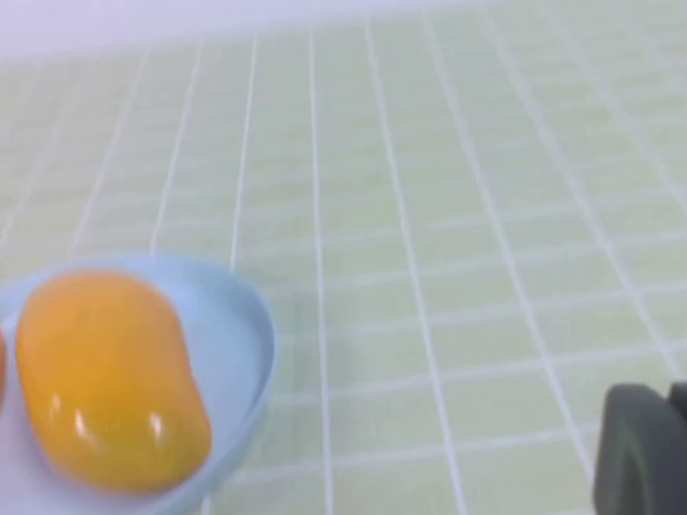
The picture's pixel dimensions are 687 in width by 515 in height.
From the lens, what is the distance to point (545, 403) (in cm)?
35.3

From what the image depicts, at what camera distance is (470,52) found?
2.350ft

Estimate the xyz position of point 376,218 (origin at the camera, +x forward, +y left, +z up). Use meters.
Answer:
(0.503, -0.020, 0.024)

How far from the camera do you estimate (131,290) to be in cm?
36.1

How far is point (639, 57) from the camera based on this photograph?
65.5 cm

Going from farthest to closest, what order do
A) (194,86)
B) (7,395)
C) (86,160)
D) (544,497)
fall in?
(194,86), (86,160), (7,395), (544,497)

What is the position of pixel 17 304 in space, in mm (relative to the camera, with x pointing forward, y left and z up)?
(448, 175, -25)

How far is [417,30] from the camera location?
78.1cm

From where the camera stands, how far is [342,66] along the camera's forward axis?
0.73 meters

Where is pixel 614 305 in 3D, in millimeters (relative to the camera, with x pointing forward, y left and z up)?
(403, -132, -24)

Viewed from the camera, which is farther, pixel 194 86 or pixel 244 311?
pixel 194 86

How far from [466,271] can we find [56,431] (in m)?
0.23

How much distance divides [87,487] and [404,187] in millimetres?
277

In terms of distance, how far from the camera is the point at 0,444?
1.223ft

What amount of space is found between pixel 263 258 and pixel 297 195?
0.07m

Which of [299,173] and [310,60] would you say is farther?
[310,60]

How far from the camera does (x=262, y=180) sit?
1.869 feet

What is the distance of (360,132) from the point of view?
613 mm

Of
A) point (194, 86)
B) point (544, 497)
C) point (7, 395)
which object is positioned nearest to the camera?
point (544, 497)

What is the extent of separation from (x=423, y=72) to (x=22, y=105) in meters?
0.36

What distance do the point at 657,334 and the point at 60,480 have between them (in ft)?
0.90

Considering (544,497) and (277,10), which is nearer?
(544,497)

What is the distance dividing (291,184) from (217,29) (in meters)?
0.32
